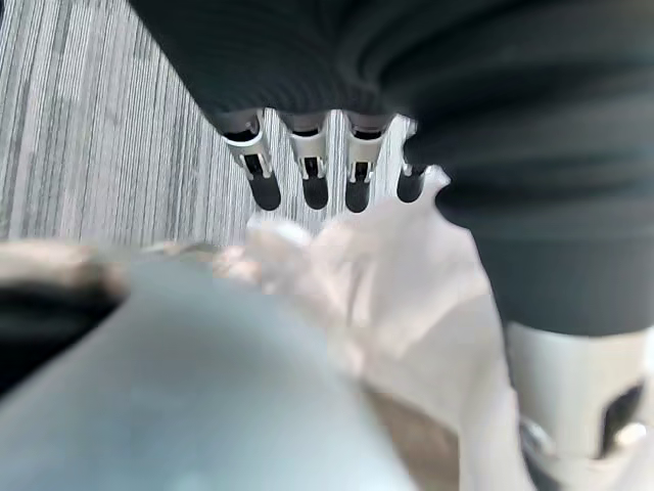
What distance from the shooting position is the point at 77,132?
0.485 metres

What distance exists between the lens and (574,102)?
4.5 cm

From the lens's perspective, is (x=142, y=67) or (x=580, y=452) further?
(x=142, y=67)

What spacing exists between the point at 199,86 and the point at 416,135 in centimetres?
5.8

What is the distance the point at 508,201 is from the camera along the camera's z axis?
58 millimetres

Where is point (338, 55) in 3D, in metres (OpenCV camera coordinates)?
(0.001, -0.040, 0.062)

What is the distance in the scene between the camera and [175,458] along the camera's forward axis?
0.132 m

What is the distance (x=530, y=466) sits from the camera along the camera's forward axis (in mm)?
85

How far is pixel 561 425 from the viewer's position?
7.3 centimetres

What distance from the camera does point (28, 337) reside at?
5.21 inches

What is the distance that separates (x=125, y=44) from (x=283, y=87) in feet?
2.052

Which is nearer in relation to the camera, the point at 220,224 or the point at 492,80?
the point at 492,80

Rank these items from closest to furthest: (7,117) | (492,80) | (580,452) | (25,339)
(492,80) < (580,452) < (25,339) < (7,117)

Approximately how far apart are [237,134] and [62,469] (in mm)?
149

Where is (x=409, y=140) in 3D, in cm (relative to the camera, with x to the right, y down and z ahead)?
(1.7, -2.6, 7.0)

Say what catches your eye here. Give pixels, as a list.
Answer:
- hanging duvet (409, 297)

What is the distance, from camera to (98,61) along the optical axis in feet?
1.630

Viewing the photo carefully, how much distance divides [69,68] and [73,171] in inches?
6.48
